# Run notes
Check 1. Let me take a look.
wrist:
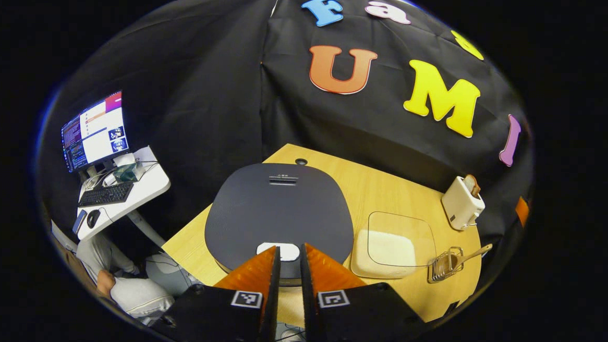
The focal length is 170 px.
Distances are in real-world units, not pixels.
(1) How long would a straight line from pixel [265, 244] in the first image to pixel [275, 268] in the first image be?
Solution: The direct distance between pixel [265, 244] in the first image and pixel [275, 268] in the first image works out to 6.9 centimeters.
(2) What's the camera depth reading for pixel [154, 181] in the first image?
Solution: Pixel [154, 181] in the first image lies at roughly 41.7 centimeters from the camera.
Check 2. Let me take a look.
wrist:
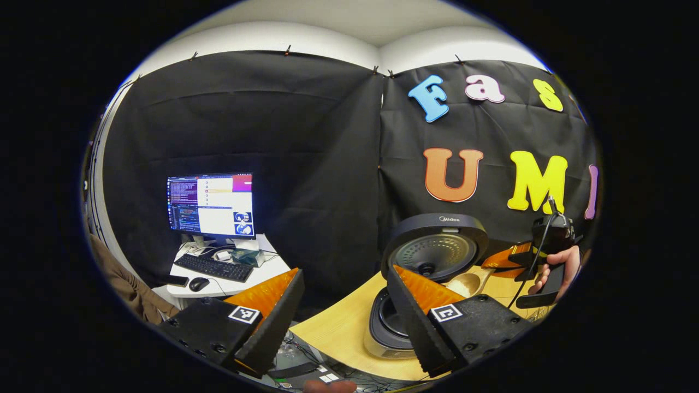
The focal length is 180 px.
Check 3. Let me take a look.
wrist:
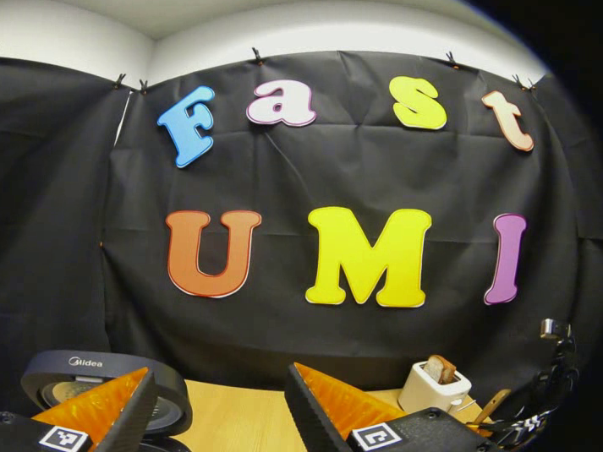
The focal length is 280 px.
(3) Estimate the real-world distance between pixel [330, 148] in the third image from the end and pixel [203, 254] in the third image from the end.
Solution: The 3D distance between pixel [330, 148] in the third image from the end and pixel [203, 254] in the third image from the end comes to 67.5 centimeters.
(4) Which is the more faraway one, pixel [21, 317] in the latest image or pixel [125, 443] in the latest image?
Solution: In terms of distance to the camera, between pixel [21, 317] in the latest image and pixel [125, 443] in the latest image the larger belongs to pixel [21, 317] in the latest image.
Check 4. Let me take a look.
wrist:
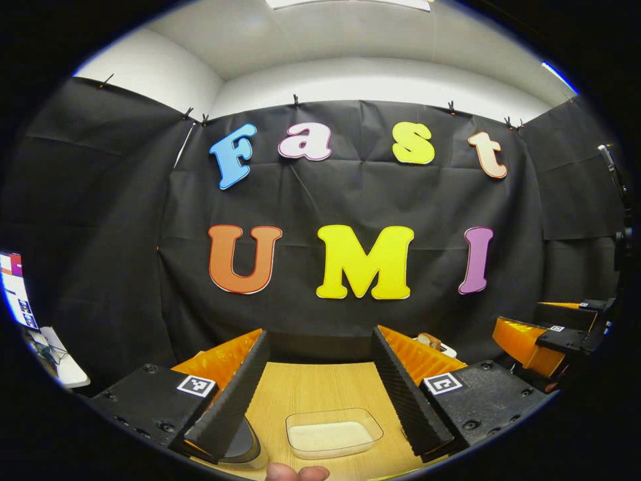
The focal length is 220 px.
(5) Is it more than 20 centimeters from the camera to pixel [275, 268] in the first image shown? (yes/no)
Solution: No
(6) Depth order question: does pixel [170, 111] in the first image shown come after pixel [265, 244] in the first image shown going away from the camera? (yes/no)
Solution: Yes
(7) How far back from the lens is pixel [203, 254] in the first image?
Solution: The camera sees pixel [203, 254] in the first image at a depth of 25.4 centimeters.
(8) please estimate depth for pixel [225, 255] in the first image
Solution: The camera sees pixel [225, 255] in the first image at a depth of 14.1 centimeters.
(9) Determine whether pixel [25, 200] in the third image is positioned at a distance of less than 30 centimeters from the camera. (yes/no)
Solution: No
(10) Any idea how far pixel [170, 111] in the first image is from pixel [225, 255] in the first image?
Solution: A straight line from pixel [170, 111] in the first image to pixel [225, 255] in the first image would be 83.3 centimeters long.
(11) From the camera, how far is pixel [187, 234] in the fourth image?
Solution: The distance between the camera and pixel [187, 234] in the fourth image comes out to 80.2 centimeters.
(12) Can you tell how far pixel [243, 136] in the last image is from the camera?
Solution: Pixel [243, 136] in the last image sits 85.5 centimeters from the camera.
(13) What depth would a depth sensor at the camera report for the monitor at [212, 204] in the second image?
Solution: The photo places the monitor at [212, 204] in the second image at a depth of 49.1 centimeters.
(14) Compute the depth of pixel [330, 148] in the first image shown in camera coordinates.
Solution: The camera sees pixel [330, 148] in the first image shown at a depth of 75.3 centimeters.
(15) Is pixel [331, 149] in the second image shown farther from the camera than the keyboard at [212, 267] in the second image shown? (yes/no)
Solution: Yes
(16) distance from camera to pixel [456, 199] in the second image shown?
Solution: The camera depth at pixel [456, 199] in the second image shown is 71.5 centimeters.
